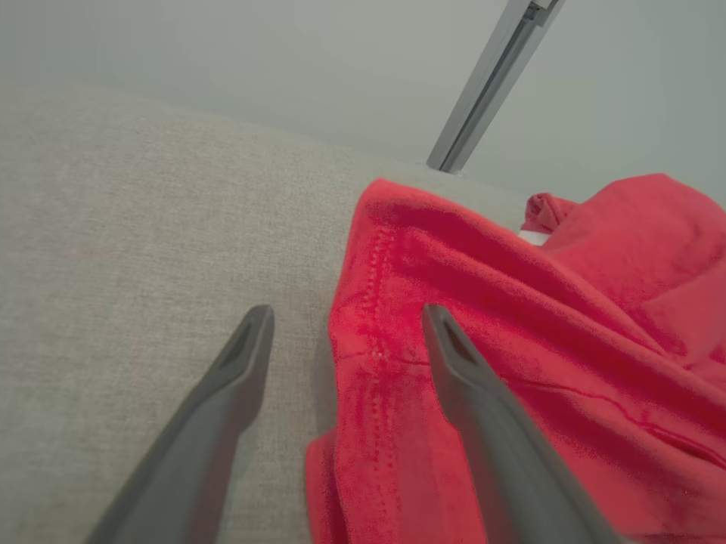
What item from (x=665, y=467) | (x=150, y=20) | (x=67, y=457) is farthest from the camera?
(x=150, y=20)

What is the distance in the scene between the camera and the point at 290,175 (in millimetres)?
226

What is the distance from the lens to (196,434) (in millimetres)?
65

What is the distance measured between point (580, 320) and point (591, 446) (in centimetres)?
4.2

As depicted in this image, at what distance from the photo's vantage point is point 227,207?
0.18m

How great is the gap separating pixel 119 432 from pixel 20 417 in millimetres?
26

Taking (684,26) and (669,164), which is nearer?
(684,26)

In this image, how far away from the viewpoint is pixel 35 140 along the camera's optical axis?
176 mm

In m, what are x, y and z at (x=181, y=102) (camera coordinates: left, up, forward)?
(0.248, 0.232, 0.495)

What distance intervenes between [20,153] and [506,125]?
0.59 metres

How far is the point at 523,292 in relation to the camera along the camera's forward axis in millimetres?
121

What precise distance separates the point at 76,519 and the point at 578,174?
2.498 feet

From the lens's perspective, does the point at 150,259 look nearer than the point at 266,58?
Yes

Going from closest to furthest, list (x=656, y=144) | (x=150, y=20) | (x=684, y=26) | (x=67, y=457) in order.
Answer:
(x=67, y=457) → (x=150, y=20) → (x=684, y=26) → (x=656, y=144)

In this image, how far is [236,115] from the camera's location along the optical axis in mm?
520

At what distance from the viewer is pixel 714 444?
0.12 metres

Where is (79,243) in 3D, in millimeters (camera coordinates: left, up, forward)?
(109, 11, 139)

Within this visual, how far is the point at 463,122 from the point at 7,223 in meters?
0.56

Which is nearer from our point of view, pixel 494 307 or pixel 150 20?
pixel 494 307

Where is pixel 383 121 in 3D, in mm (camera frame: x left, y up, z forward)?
(-31, 223, 551)

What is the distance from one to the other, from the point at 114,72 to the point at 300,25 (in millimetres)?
249

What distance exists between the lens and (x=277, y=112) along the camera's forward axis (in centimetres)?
52.5

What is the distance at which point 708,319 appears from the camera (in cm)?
14.4
